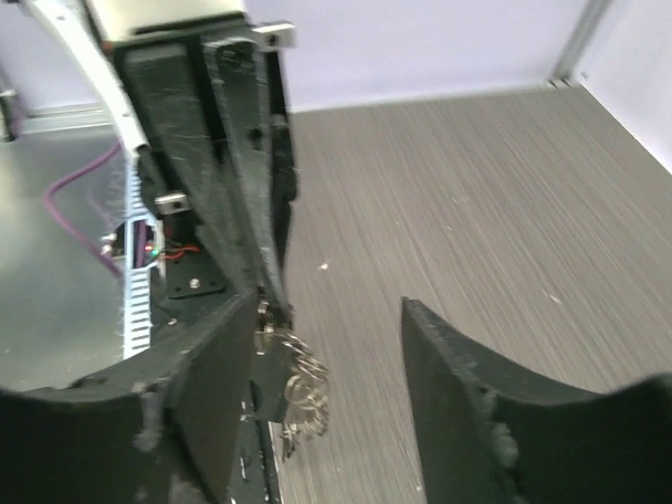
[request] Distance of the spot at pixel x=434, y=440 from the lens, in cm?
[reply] Approximately 10.2 cm.
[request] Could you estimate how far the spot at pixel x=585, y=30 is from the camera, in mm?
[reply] That's 816 mm.
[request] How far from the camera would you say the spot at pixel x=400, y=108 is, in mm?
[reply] It's about 764 mm away.
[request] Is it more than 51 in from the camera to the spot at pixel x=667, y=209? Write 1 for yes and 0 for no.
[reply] 0
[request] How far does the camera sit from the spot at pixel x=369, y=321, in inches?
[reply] Close to 20.0 in.
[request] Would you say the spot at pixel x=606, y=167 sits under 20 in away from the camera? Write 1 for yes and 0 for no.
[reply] 0
